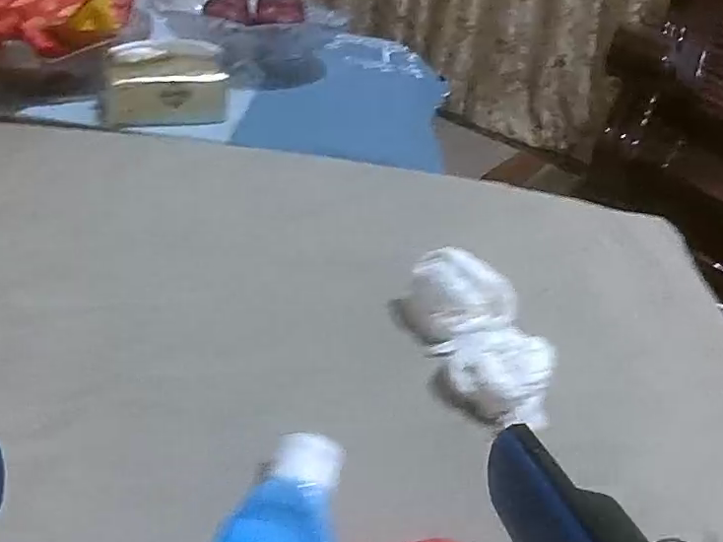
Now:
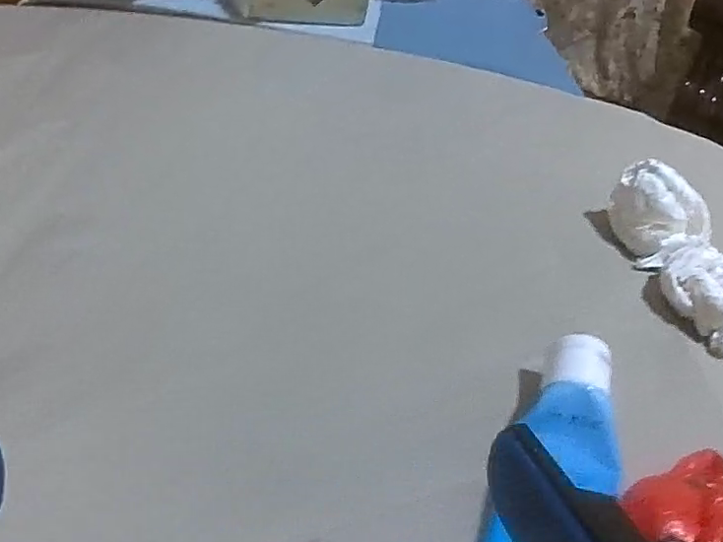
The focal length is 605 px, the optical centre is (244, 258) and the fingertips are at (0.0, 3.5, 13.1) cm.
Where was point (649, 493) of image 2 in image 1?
out of view
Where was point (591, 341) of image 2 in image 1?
[314, 440]
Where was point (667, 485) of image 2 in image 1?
out of view
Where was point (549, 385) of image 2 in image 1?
[266, 479]
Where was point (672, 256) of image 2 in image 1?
[463, 342]
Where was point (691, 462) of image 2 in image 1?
out of view
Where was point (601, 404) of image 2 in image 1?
[312, 498]
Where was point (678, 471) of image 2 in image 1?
out of view
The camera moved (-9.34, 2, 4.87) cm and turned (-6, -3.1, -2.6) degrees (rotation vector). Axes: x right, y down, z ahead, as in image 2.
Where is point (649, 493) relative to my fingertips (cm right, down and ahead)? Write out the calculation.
In image 1: out of view, so can't triangulate
Estimated depth ~ 14.6 cm
Right of the camera ~ 12.6 cm
Down from the camera ~ 7.3 cm
Offset = (right, down, depth) - fingertips = (12.6, 7.3, 14.6) - (0.0, 3.5, 13.1) = (12.6, 3.8, 1.5) cm
Would the fingertips close on that exact spot? no
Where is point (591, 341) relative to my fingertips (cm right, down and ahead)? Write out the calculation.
In image 1: (314, 440)
Lens distortion: too large to triangulate
Estimated depth ~ 20.3 cm
Right of the camera ~ 13.3 cm
Down from the camera ~ 3.2 cm
Offset = (right, down, depth) - fingertips = (13.3, 3.2, 20.3) - (0.0, 3.5, 13.1) = (13.3, -0.3, 7.2) cm
Would the fingertips close on that exact spot? no
